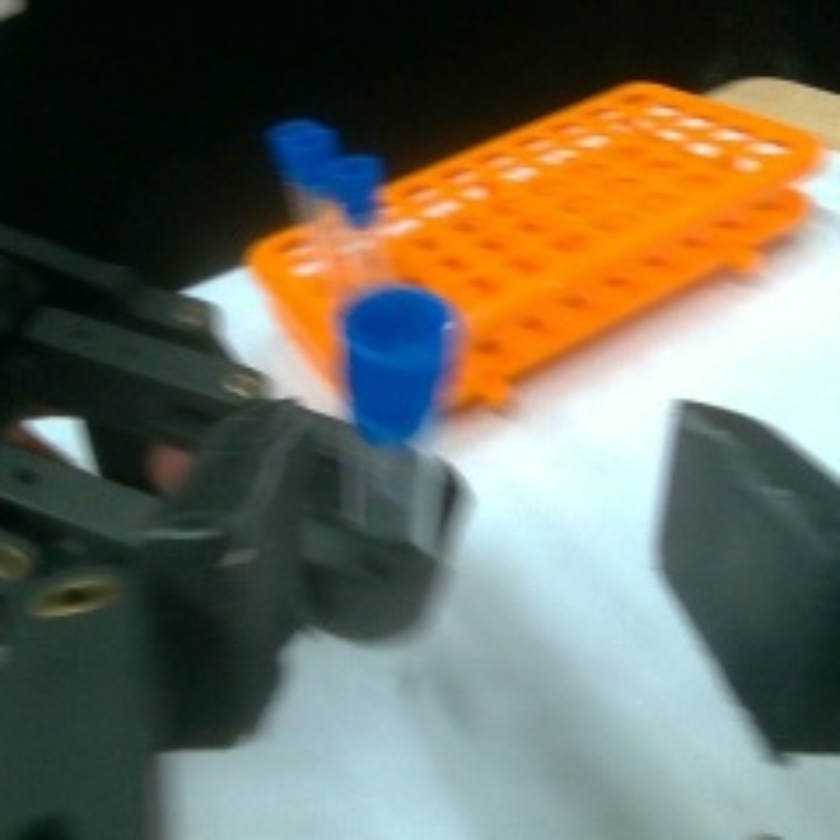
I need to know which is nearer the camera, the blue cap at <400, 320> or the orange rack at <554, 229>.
The blue cap.
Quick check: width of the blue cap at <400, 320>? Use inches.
Approximately 0.6 in.
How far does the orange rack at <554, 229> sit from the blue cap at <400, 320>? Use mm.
Approximately 236 mm.
